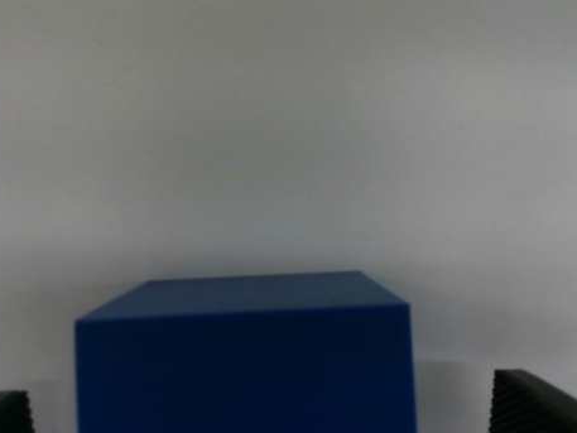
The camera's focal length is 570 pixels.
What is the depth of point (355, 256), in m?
0.14
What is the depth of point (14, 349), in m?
0.14
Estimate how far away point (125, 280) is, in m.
0.14
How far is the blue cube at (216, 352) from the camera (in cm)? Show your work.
True span ≈ 6.3 cm
Opposite edges: (76, 352), (412, 352)
Span in the image = 412 - 76 = 336 px
Depth = focal length × true span / span in the image = 570 × 6.3 / 336 = 10.7 cm
